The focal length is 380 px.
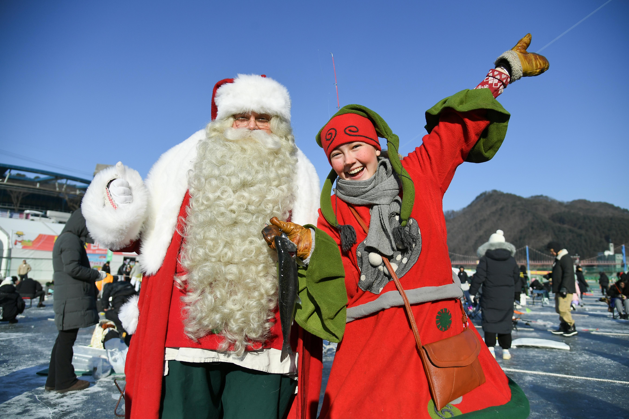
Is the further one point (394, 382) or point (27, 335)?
point (27, 335)

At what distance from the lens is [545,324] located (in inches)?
331

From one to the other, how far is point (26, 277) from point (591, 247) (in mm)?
77111

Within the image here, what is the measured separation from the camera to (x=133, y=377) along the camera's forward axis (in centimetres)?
171

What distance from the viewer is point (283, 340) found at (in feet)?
5.43

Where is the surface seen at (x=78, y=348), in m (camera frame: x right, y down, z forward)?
(-2.89, 1.70, 4.63)

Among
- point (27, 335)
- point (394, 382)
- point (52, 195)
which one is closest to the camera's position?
point (394, 382)

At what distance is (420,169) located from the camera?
5.71ft

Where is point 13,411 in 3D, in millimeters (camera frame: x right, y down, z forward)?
(-2456, 1649, 3080)

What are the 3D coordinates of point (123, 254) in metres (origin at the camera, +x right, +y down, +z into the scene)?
(-10.16, 2.40, 20.12)

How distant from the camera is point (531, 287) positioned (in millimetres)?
15516

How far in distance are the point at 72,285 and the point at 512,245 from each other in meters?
5.76

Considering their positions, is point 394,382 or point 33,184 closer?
point 394,382

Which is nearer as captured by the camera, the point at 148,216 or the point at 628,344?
the point at 148,216

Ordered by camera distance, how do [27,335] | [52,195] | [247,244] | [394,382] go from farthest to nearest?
1. [52,195]
2. [27,335]
3. [247,244]
4. [394,382]

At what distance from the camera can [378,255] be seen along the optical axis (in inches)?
63.0

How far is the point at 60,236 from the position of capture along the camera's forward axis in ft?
12.5

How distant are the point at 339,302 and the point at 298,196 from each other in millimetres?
665

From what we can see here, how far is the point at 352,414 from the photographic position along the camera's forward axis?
4.69 feet

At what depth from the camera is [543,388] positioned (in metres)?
3.79

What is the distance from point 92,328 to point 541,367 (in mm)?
7742

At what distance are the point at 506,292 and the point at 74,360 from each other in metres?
5.55

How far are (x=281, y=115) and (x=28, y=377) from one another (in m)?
4.11
